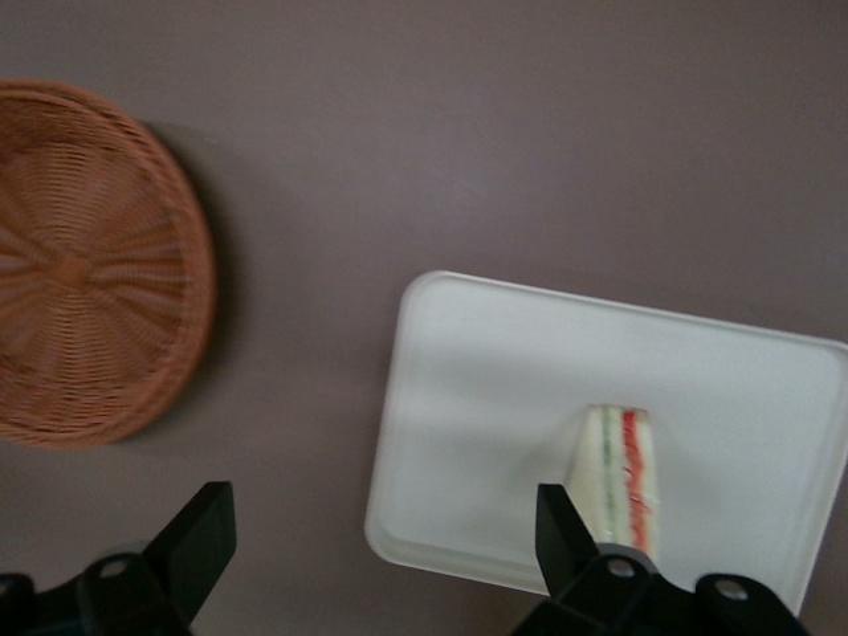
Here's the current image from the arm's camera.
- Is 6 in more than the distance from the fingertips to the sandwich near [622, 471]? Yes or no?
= No.
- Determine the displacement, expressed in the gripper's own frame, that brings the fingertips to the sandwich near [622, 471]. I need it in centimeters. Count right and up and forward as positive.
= +16.6, -10.1, +22.5
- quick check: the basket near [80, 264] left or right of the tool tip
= left
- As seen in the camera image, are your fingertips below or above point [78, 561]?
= Above.
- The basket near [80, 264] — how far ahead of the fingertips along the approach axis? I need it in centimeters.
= 29.8
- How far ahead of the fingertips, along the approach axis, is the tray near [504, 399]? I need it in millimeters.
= 273
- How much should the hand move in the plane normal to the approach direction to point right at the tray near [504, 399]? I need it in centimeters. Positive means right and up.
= +7.9, -5.8
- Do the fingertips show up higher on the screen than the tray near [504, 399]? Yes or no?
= No.
